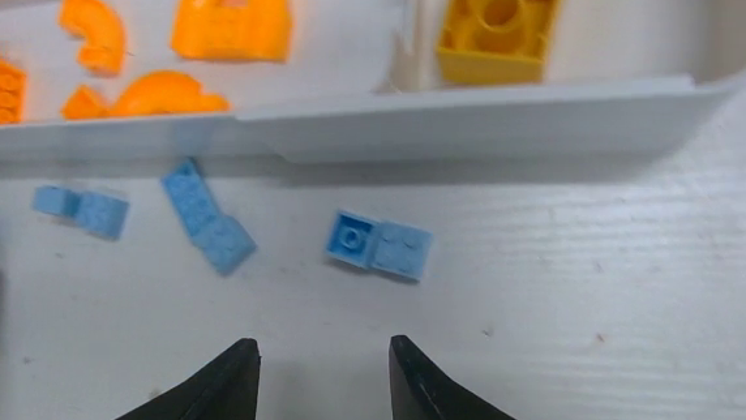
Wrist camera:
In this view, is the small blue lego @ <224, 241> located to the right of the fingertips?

nope

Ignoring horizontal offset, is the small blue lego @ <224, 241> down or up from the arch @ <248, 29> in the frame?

down

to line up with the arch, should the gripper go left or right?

left

